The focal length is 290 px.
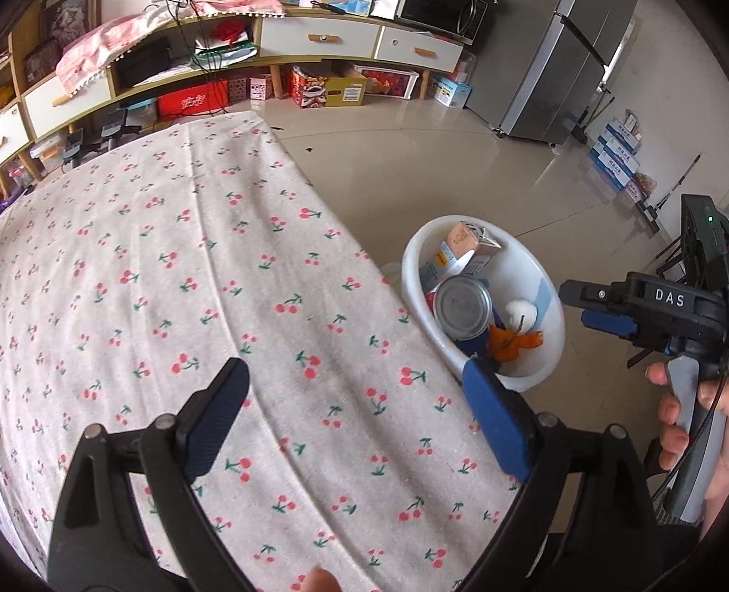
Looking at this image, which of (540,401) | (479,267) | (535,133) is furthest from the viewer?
(535,133)

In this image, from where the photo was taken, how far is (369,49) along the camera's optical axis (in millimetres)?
844

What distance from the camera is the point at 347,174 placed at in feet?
2.463

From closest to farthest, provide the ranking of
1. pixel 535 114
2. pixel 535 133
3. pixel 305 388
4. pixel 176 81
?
pixel 305 388
pixel 176 81
pixel 535 114
pixel 535 133

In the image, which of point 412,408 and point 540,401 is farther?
point 540,401

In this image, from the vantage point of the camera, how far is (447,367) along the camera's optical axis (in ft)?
0.660

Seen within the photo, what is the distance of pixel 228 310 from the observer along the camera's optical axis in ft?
0.551

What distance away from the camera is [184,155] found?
225mm

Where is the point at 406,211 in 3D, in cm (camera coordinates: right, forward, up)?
(11.3, 72.8, 22.1)

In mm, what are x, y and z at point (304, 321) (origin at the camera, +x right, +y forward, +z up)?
(-38, 179, -16)

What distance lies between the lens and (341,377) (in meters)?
0.168

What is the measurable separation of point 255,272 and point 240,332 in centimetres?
4.5

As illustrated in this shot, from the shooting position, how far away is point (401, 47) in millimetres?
865

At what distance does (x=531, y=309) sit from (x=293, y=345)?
10.72 inches

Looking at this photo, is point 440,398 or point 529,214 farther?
point 529,214

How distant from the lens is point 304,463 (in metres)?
0.135

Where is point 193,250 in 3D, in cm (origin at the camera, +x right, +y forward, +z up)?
(-12.6, 18.2, 3.3)

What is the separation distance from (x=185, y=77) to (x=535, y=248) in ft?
4.307

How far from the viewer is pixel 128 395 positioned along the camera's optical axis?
124 mm

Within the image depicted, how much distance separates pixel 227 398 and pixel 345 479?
90 millimetres

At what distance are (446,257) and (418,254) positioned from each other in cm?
5.5

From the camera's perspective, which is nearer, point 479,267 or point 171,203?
point 171,203

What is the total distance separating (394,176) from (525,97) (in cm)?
94.1
